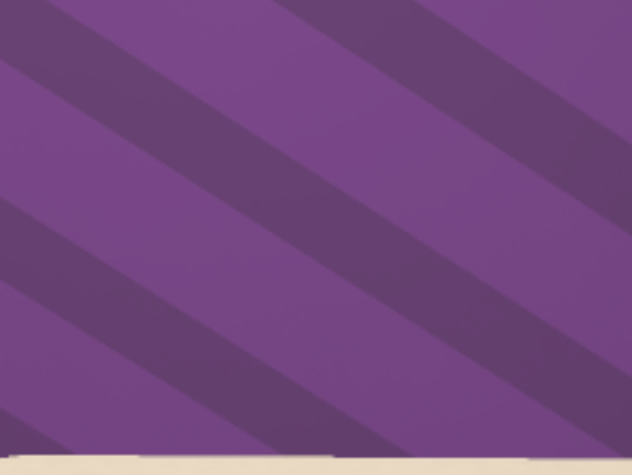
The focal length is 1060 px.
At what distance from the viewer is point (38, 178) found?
0.465 feet

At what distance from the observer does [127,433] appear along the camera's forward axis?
0.494 feet

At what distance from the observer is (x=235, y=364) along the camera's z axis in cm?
14.9

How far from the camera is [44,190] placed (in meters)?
0.142

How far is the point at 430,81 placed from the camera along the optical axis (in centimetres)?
14.2

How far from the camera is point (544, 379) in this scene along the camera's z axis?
5.98 inches

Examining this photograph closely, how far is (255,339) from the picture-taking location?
5.84 inches

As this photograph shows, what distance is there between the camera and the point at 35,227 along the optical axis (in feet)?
0.470
